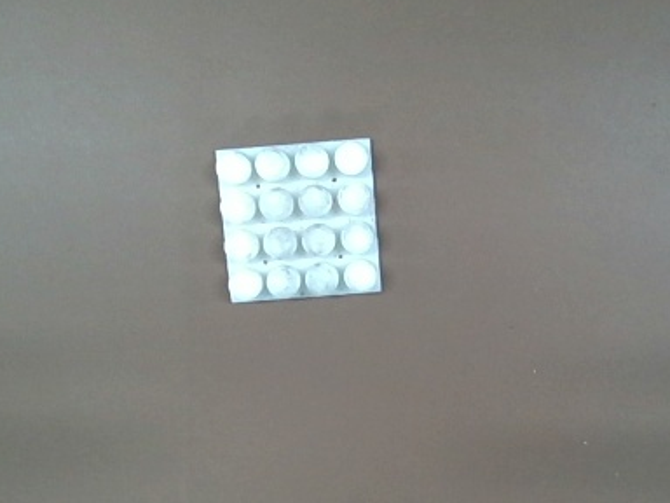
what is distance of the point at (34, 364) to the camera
roughly 59.6 centimetres

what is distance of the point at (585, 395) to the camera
roughly 56.6 centimetres

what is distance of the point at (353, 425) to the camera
roughly 58.1 centimetres

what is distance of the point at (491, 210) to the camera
roughly 56.3 centimetres

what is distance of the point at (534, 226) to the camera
roughly 56.1 centimetres

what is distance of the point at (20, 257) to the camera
roughly 59.1 centimetres

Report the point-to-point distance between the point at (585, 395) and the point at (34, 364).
roughly 48.2 centimetres

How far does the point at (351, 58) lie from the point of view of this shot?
roughly 56.3 centimetres

